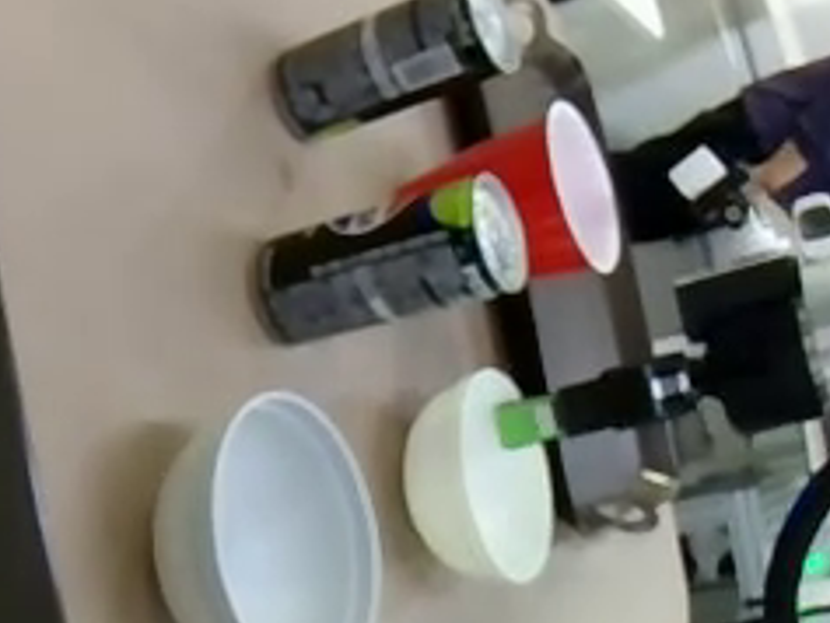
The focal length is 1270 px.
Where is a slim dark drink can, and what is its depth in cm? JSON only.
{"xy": [453, 246], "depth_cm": 51.4}
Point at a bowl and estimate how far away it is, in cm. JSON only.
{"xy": [264, 526], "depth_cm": 51.7}
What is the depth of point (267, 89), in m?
0.613
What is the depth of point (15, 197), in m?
0.442
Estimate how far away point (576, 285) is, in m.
0.980
